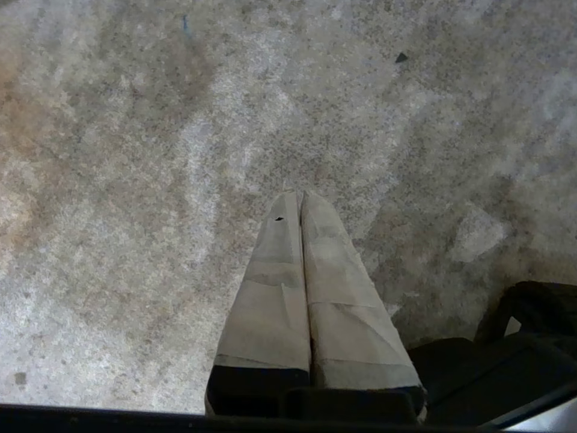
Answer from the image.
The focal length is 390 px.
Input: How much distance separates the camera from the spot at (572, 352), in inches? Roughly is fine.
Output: 14 in.
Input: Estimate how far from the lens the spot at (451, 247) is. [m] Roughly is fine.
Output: Looks like 0.51 m.
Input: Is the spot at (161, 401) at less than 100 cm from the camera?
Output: Yep.
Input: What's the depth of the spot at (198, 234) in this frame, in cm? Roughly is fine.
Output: It's 49 cm away.
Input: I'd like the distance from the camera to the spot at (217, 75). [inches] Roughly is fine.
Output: 18 in, roughly.
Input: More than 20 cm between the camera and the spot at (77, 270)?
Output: Yep.
